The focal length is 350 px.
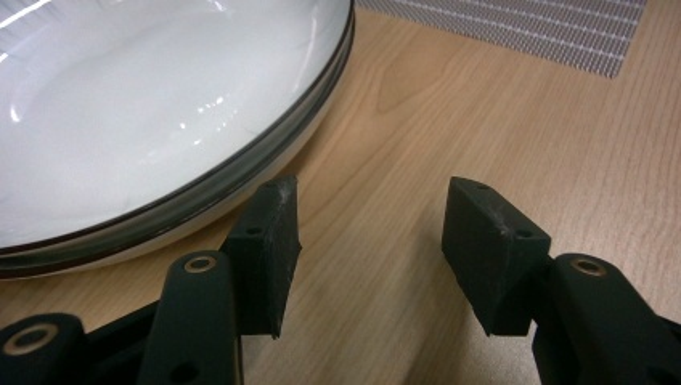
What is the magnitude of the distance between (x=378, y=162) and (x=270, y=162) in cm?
4.6

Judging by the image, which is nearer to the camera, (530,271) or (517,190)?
(530,271)

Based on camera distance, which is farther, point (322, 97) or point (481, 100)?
point (481, 100)

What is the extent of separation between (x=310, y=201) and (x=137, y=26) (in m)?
0.13

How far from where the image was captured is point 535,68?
14.4 cm

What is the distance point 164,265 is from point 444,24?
0.517 feet

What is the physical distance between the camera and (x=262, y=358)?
0.321 feet

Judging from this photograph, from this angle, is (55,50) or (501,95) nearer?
(501,95)

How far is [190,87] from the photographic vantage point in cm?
14.7

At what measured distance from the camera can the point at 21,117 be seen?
0.465 feet

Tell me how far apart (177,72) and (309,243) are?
99 millimetres

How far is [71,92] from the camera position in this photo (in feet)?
0.49

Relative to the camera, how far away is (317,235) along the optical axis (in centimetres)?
11.6

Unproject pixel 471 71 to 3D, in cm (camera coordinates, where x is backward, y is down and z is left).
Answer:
(-14.7, -5.2, -5.5)

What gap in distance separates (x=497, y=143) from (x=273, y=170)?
0.08 metres

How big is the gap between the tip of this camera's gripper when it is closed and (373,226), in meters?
0.01

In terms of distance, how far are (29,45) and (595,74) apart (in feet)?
0.81

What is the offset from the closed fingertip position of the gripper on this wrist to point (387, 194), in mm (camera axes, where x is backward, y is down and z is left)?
(-9, -1, -6)

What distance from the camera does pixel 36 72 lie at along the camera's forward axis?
0.15 m

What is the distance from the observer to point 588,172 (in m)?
0.12

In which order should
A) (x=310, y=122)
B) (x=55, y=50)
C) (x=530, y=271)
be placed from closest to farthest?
(x=530, y=271) < (x=310, y=122) < (x=55, y=50)

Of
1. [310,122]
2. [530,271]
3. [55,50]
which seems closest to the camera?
[530,271]

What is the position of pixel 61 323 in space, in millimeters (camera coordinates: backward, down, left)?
(-52, 20, 42)

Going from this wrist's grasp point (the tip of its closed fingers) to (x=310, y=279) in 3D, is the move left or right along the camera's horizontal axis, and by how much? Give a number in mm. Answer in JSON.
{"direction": "left", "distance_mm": 19}

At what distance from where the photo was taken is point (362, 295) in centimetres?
10.4

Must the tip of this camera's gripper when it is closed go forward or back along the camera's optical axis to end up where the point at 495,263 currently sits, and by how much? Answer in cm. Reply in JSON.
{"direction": "back", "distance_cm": 4.0}

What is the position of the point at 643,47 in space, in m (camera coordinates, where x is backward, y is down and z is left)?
(-0.143, -0.061, -0.125)
